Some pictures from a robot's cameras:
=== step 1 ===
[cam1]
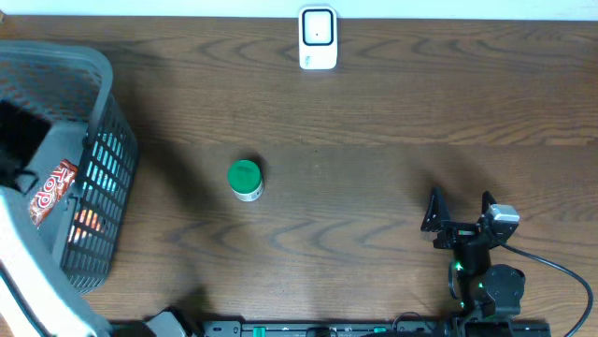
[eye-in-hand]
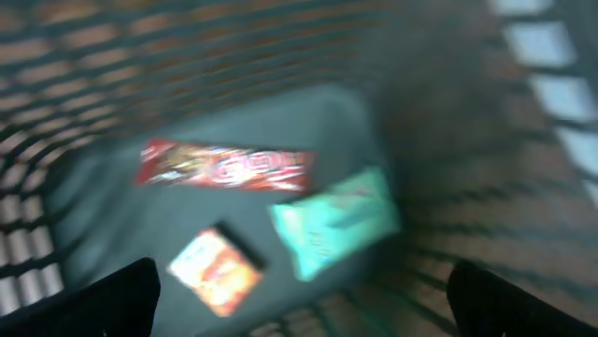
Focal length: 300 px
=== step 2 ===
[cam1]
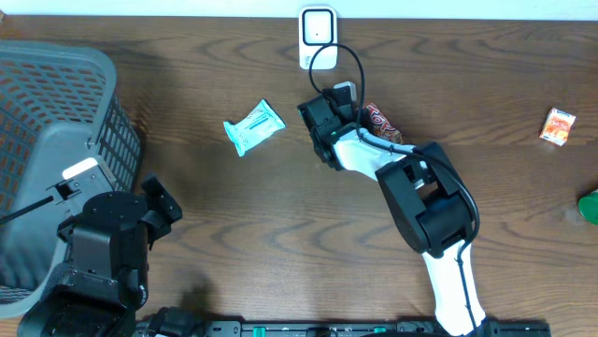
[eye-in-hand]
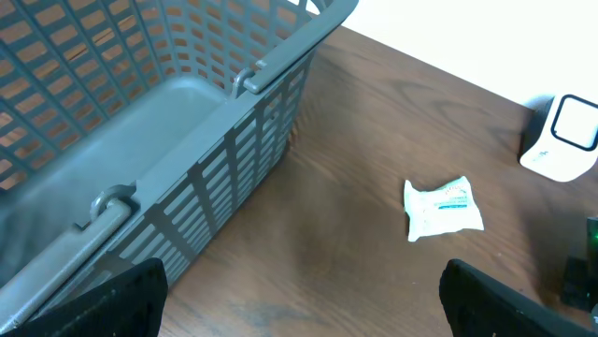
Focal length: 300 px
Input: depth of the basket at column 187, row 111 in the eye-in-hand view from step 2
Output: ~479 mm
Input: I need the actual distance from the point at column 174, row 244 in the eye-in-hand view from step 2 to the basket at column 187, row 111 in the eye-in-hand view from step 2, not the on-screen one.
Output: ~273 mm
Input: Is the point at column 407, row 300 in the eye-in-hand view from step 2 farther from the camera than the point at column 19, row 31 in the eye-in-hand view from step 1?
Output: yes
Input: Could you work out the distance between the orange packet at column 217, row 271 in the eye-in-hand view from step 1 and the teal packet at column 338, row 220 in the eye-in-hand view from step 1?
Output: ~145 mm
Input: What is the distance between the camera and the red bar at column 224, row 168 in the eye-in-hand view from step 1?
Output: ~347 mm
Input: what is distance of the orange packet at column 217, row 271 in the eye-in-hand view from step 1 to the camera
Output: ~323 mm
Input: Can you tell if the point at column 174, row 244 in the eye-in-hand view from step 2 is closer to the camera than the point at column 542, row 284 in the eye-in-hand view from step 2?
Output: yes
